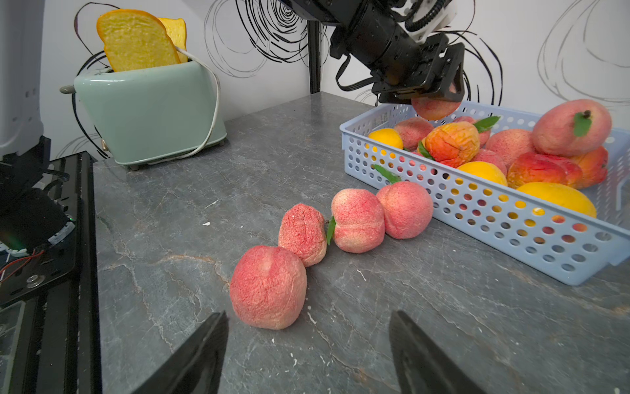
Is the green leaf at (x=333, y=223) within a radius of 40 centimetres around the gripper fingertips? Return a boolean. true
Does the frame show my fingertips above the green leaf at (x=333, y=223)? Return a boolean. False.
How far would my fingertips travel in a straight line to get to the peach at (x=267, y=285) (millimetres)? It measures 101 millimetres.
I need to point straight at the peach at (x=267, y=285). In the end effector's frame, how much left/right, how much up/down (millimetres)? It's 36 millimetres left and 59 millimetres down in the gripper's frame.
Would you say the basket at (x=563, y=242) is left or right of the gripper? Easy: right.
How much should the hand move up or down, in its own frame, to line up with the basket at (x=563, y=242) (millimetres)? The gripper should go 48 millimetres down.
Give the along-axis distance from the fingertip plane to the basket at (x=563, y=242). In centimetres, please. 11.5 centimetres more.
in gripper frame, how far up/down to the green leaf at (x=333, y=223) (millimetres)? Go 56 millimetres down.
